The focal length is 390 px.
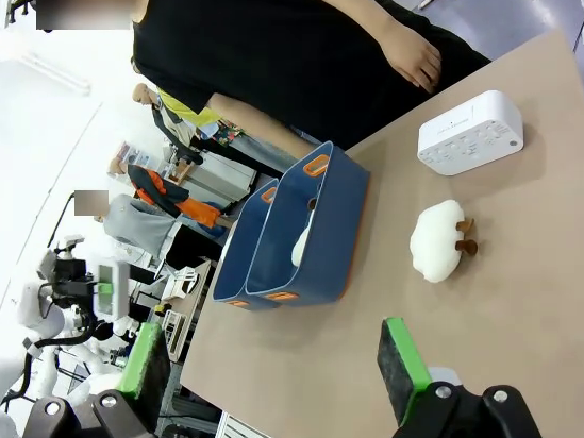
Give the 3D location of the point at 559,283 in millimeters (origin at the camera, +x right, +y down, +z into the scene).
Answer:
(248, 60, 297)

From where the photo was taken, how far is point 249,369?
2.518ft

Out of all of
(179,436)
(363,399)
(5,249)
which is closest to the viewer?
(363,399)

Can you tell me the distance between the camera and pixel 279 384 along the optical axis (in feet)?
2.103

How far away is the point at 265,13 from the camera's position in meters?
0.651

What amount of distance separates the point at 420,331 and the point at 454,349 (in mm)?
62

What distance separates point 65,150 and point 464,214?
514.3 centimetres

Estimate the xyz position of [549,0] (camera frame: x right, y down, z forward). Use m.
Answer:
(1.278, -1.102, 1.403)

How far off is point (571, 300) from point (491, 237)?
13.0 centimetres

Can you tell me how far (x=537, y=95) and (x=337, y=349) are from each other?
17.75 inches

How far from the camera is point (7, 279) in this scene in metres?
3.712

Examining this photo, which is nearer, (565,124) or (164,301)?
(565,124)

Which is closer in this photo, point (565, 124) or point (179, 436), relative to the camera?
point (565, 124)

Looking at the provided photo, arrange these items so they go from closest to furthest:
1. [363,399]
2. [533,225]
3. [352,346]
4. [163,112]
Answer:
[533,225] → [363,399] → [352,346] → [163,112]

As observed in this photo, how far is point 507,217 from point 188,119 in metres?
2.124

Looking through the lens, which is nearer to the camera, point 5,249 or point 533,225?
point 533,225

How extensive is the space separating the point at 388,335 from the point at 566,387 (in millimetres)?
253

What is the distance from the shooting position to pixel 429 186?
0.527 meters

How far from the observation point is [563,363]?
0.258 m

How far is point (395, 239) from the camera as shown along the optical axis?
544 mm

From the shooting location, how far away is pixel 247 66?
730 mm

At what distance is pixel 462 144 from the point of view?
423 millimetres

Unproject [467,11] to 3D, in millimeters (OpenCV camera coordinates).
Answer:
(1103, -1325, 2031)
